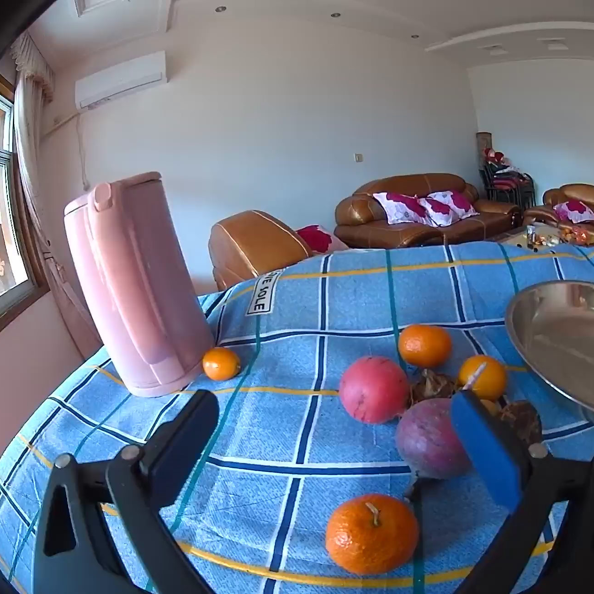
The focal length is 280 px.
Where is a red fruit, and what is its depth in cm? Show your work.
Position in the image: (373, 388)
Opposite edges: (339, 389), (409, 389)
Size in pixels = 409 - 339 = 70 px
True size ≈ 5.0 cm
Depth = focal length · true size / size in pixels = 280 · 5.0 / 70 = 20.0 cm
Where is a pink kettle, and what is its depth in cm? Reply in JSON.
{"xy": [144, 308], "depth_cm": 18.2}
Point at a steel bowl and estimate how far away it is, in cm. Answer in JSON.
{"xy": [570, 328], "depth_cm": 23.6}
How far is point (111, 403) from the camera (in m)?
0.241
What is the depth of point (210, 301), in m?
0.427
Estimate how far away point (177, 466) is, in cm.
6.7
